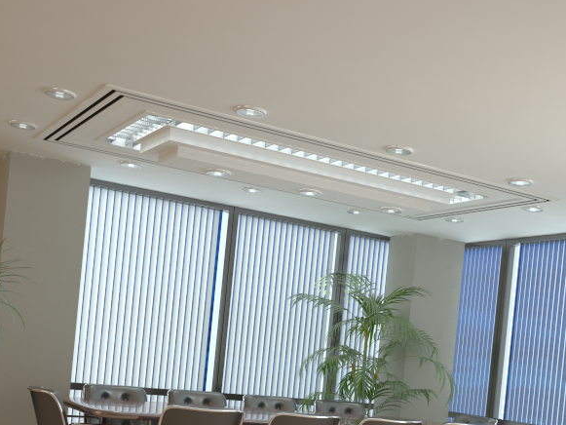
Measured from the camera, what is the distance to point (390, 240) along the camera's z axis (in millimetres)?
11594

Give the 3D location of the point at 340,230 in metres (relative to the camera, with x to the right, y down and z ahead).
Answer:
(0.75, 0.24, 11.29)

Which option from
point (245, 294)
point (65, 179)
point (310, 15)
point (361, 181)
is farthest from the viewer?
point (245, 294)

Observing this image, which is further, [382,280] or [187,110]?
[382,280]

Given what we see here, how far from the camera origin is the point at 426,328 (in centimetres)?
1101

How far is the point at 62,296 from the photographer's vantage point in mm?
8844

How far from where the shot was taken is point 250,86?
592 centimetres

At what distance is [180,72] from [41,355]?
13.4 feet

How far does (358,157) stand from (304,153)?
0.54m

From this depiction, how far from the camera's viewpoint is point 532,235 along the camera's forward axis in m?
10.4

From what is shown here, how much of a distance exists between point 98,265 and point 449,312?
4538mm

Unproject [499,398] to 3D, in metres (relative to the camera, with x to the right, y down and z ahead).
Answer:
(2.72, 2.30, 10.47)

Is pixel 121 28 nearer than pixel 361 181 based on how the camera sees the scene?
Yes

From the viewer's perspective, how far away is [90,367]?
967 centimetres

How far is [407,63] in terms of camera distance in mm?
5175

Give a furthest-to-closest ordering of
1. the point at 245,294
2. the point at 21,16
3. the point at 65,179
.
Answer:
the point at 245,294 → the point at 65,179 → the point at 21,16

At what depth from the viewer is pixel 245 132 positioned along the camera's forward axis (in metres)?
7.10

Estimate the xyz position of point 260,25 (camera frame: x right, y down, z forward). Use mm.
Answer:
(-115, -981, 4874)

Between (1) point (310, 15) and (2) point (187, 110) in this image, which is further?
(2) point (187, 110)

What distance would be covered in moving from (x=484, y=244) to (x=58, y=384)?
5653 millimetres

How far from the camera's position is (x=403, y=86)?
18.3 feet

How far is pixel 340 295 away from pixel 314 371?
1.05 m

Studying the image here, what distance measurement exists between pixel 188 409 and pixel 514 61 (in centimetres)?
327
